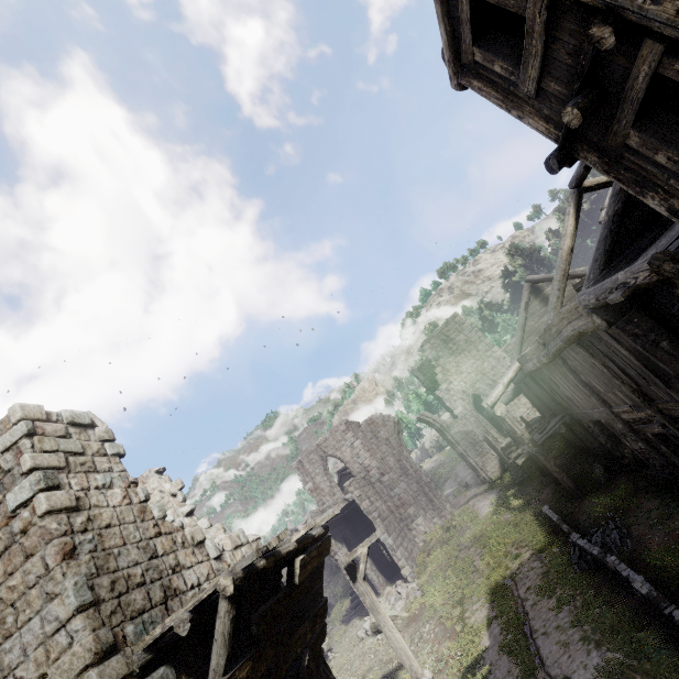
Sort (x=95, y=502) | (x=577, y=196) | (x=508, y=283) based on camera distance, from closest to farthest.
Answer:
1. (x=95, y=502)
2. (x=577, y=196)
3. (x=508, y=283)

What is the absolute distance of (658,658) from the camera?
6.78m

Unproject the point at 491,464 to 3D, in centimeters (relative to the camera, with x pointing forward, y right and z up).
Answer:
(2570, 1110, -916)

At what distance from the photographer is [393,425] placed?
2833 cm

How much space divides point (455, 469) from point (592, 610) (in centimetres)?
3147

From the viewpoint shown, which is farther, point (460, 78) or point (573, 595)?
point (573, 595)

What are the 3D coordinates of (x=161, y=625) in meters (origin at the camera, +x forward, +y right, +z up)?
(5.60, -2.82, -4.53)

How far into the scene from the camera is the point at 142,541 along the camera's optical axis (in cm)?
718

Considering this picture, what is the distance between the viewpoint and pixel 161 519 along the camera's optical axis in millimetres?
8008

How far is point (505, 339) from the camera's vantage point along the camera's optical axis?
151 ft

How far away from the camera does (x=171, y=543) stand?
7.77 meters

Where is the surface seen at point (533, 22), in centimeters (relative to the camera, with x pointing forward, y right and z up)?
(469, 259, 424)

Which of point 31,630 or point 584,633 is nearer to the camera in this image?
point 31,630

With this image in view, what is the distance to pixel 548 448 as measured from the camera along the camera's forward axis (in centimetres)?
2209

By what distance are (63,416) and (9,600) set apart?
334 centimetres

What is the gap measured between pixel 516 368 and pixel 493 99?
12555mm

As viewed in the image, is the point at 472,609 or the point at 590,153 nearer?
the point at 590,153

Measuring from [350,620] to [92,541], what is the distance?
25464 millimetres

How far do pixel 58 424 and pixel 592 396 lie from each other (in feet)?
46.8

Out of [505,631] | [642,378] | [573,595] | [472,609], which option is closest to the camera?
[642,378]

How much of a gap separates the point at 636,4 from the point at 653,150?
175 centimetres

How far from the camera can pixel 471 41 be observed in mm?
5662

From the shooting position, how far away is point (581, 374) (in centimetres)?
1085
